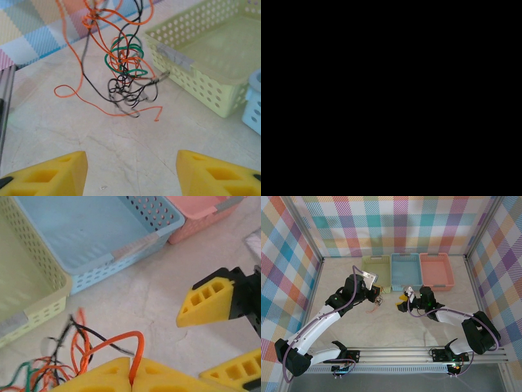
From the viewpoint of this photo, the surface at (71, 263) is 40.0 centimeters away.
Weighing the surface at (200, 248) against the surface at (193, 353) for camera distance, the nearer is the surface at (193, 353).
As far as I can tell, the surface at (90, 220) is 44.9 centimeters from the camera.
Relative to the camera, the surface at (32, 348) sits at a depth of 33.6 centimeters.
From the surface at (90, 220) to the surface at (200, 248) it is 21.2 centimeters.
The camera is separated from the surface at (154, 253) by 45.0 centimeters.
From where the picture was taken, the surface at (152, 224) is about 45.1 centimeters away.
